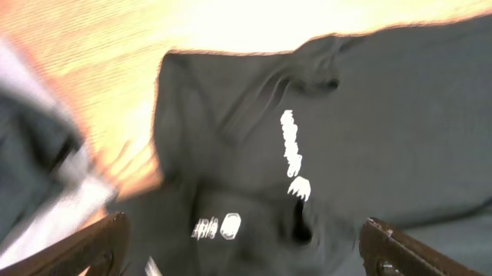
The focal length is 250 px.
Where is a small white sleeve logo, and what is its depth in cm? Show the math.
Position in the image: (231, 223)
Edges: (226, 239), (234, 213)
Apparent size = √((234 − 226)² + (239 − 213)²) = 27 px
True size ≈ 2.9 cm
Depth = focal length × true size ÷ apparent size = 250 × 2.9 ÷ 27 = 26.9 cm
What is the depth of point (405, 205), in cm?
27.3
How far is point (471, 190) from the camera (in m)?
0.278
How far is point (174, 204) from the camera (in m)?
0.258
